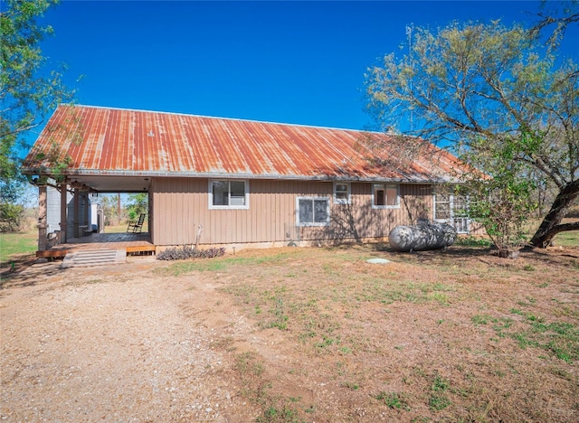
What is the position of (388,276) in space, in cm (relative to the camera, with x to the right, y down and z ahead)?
(217, 142, 744)

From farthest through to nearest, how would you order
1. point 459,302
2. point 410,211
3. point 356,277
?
point 410,211, point 356,277, point 459,302

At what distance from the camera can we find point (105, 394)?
120 inches

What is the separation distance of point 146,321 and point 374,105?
9.64 m

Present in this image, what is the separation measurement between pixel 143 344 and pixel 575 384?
442cm

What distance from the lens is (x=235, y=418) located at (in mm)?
2686

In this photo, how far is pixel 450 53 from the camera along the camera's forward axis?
406 inches

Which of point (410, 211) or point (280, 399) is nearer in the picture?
point (280, 399)

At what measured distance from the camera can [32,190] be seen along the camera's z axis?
73.7 ft

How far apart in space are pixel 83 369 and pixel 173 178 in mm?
8387

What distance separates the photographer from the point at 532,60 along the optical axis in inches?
381

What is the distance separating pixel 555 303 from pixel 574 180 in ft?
20.7

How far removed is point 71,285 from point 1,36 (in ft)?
19.0

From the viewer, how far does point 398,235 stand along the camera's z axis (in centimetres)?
1117

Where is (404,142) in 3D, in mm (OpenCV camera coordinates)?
(3896, -2337, 11453)

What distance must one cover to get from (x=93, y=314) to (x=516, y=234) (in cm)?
974

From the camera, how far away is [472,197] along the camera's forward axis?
8.95 meters

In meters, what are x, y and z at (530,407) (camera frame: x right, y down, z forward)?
(1.85, 1.50, 2.60)

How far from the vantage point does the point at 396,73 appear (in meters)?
11.0

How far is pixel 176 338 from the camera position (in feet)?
14.3

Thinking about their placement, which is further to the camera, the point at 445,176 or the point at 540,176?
the point at 445,176

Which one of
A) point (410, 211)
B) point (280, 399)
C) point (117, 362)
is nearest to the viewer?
point (280, 399)

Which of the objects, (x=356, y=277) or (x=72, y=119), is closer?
(x=356, y=277)
